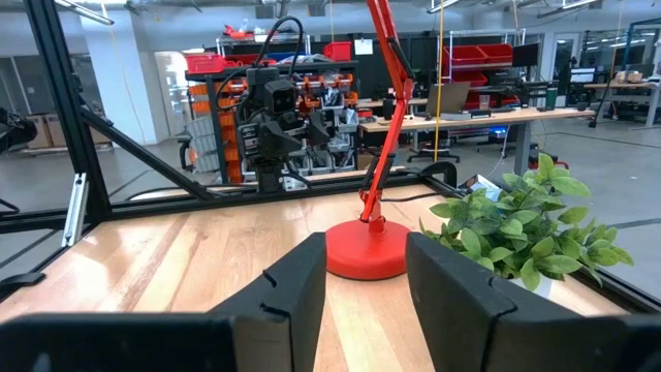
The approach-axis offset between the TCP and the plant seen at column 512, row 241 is 0.150 metres.
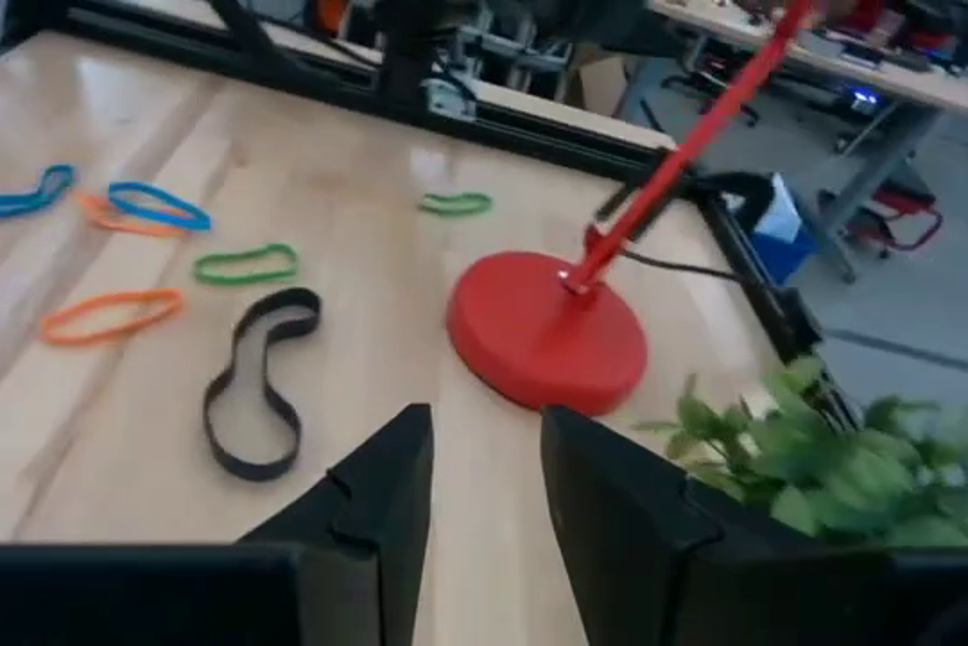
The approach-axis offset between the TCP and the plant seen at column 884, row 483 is 0.075 metres.
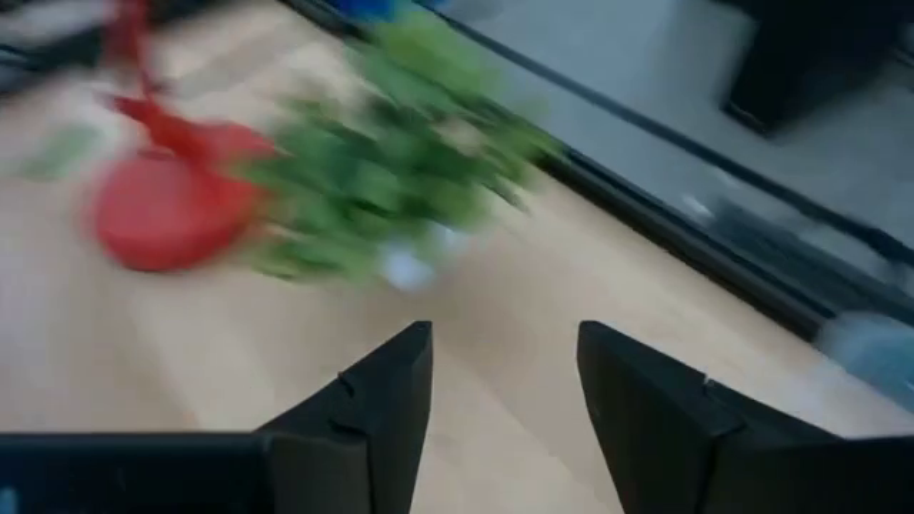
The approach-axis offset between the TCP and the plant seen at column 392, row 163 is 0.108 metres.
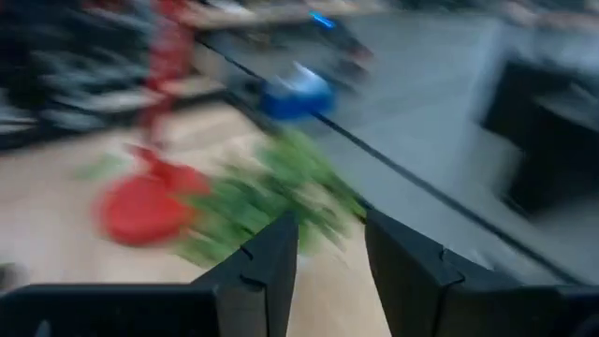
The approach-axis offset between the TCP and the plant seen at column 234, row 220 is 0.118 metres.
